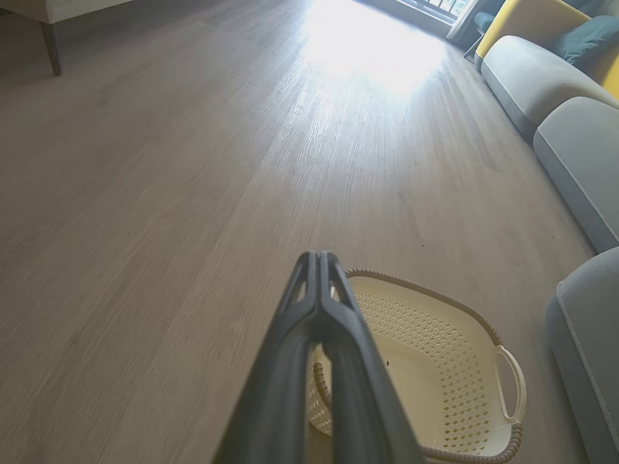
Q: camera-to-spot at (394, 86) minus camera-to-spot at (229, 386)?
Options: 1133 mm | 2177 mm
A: 1133 mm
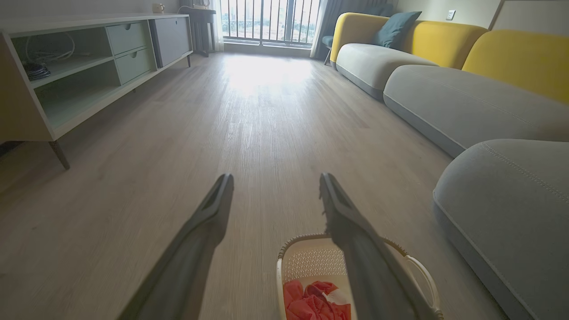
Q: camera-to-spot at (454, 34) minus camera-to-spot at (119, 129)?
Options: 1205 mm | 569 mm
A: 569 mm
